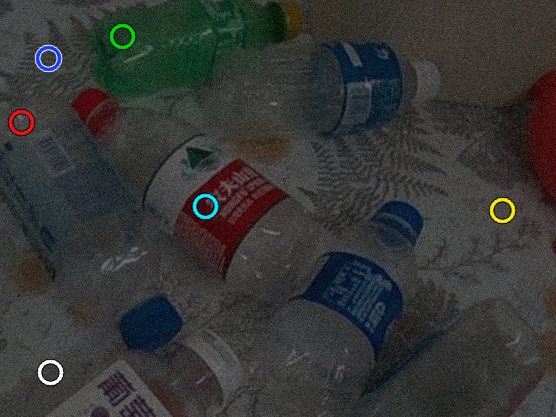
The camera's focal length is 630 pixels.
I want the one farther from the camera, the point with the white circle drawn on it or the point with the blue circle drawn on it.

The point with the blue circle drawn on it.

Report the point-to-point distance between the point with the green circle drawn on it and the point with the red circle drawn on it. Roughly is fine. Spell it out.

Ten centimetres.

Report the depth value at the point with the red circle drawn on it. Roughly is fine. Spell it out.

Thirty-five centimetres.

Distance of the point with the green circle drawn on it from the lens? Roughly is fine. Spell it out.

Forty-one centimetres.

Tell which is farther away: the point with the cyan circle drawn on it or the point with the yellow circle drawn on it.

The point with the yellow circle drawn on it.

